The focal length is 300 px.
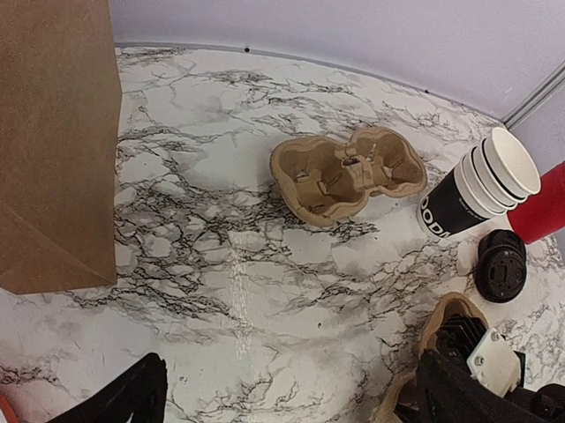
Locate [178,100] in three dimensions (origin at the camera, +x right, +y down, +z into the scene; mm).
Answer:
(-147, -157, 362)

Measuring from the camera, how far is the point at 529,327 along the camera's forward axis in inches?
14.73

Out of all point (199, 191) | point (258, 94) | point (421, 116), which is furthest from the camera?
point (421, 116)

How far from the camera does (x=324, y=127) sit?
0.414 meters

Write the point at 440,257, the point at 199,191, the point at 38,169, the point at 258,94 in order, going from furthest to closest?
the point at 258,94 → the point at 440,257 → the point at 199,191 → the point at 38,169

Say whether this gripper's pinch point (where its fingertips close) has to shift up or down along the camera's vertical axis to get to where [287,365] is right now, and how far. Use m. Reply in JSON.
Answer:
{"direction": "down", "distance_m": 0.089}

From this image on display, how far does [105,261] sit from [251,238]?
0.149 meters

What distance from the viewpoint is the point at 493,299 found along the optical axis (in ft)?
1.167

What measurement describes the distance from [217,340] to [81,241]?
0.149 m

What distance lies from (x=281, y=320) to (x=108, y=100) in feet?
0.961

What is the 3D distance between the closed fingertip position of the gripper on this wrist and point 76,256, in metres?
0.165

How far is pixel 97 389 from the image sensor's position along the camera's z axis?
202 mm

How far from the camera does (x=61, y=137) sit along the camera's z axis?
0.484ft

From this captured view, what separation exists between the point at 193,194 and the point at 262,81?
22.2 centimetres

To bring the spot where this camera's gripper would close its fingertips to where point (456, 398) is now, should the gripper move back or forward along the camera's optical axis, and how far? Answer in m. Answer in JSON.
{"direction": "back", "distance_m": 0.029}

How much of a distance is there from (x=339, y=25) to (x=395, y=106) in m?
0.179

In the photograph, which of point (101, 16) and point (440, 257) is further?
point (440, 257)

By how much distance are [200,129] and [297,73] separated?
8.15 inches

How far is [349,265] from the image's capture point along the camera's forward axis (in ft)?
1.080

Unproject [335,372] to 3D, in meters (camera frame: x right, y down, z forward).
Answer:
(0.049, 0.157, 0.272)

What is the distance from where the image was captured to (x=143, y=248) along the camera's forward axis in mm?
272

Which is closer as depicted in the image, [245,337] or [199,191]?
[245,337]

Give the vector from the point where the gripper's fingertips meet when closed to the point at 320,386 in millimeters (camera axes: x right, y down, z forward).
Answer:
(31, 114, 168)

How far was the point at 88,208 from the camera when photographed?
0.201 m

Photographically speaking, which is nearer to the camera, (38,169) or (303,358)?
(38,169)

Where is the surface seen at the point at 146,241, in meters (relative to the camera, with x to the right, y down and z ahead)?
(-0.142, 0.024, 0.276)

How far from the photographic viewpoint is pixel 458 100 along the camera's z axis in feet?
2.084
